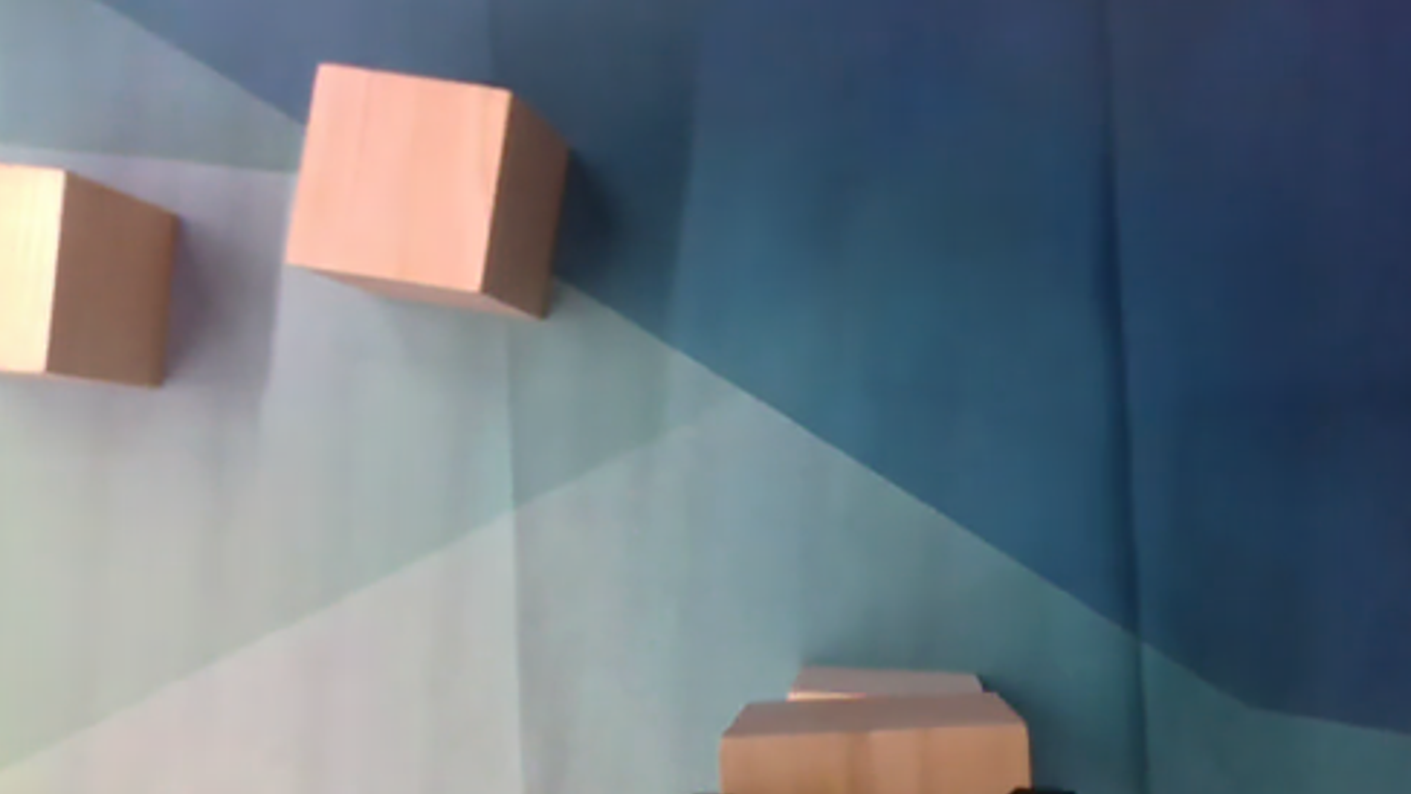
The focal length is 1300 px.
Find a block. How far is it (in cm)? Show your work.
Location: (436, 157)
Edge pixels: (299, 171), (558, 208)
Size in the image = √((558 - 299)² + (208 - 171)²) = 262 px
Real size ≈ 7.7 cm
Distance from the camera = focal length · real size / size in the image = 1300 · 7.7 / 262 = 38.2 cm
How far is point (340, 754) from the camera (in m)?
0.431
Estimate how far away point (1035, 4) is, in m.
0.443
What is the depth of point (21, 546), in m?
0.434
